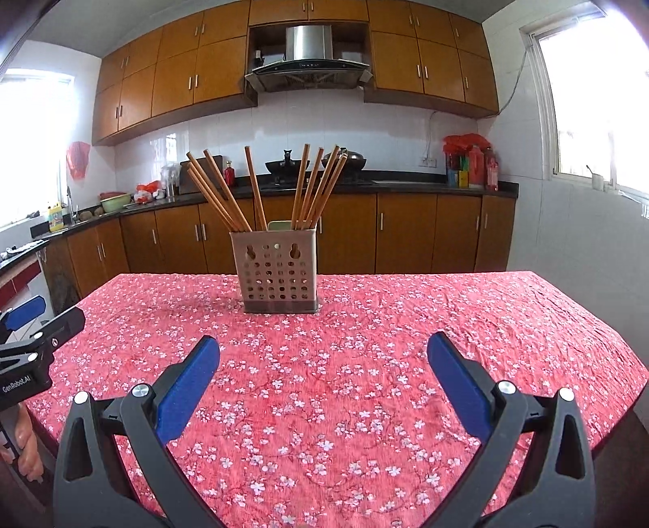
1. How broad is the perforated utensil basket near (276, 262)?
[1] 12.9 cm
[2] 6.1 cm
1
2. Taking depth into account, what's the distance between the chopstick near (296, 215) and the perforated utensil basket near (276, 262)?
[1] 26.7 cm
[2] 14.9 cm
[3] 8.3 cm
3
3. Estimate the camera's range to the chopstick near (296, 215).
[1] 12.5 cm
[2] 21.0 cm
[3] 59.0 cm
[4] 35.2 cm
4
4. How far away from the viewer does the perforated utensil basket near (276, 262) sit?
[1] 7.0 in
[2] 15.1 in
2
